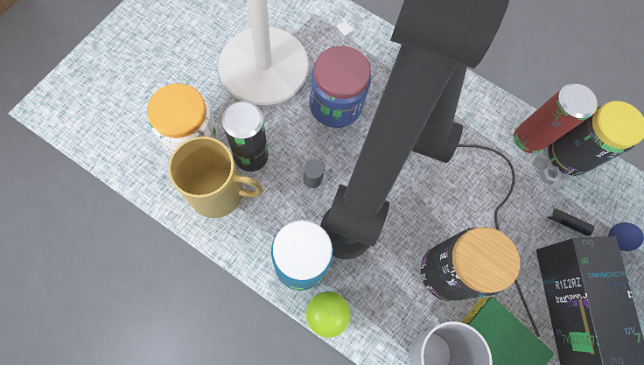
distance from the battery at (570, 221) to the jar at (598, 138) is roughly 13 cm
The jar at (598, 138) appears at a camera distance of 61 cm.
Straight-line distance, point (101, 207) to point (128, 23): 97 cm.
